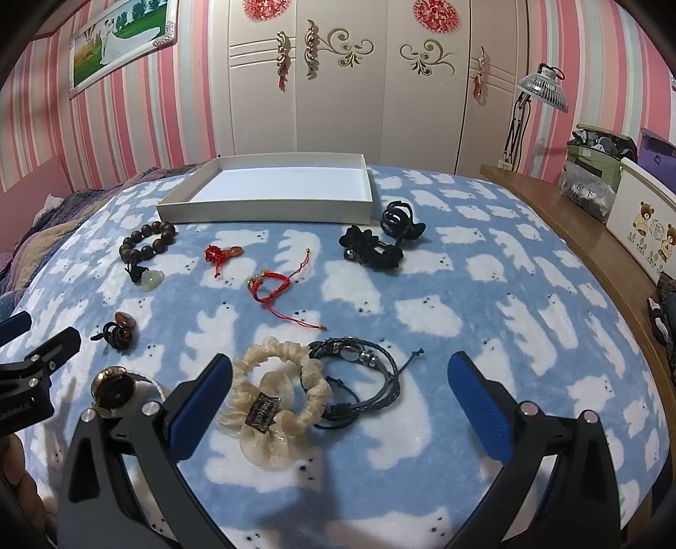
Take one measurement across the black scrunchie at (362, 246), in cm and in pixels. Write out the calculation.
Real size ~ 7.2 cm
Edges: (339, 238), (402, 257)
Size in pixels = sqrt((402 - 339)**2 + (257 - 238)**2) = 66 px
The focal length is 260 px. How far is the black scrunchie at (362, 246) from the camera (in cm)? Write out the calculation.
Distance = focal length * real size / size in pixels = 260 * 7.2 / 66 = 28.4 cm
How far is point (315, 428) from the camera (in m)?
0.149
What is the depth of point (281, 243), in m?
0.302
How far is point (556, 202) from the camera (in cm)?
52.8
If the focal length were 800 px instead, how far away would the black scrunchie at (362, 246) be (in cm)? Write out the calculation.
Distance = focal length * real size / size in pixels = 800 * 7.2 / 66 = 87.3 cm
